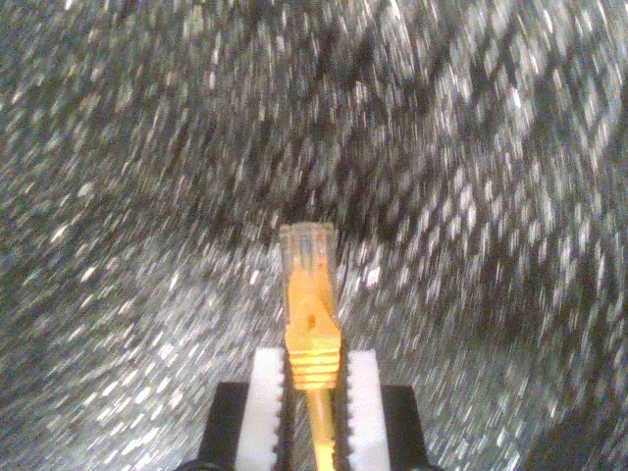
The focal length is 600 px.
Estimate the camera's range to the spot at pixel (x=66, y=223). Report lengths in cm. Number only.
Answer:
20.9
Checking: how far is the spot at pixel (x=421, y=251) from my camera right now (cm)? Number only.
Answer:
23.0
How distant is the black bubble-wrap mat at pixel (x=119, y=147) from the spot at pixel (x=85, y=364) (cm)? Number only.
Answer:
8.4
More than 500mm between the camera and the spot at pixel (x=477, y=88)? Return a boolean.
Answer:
False
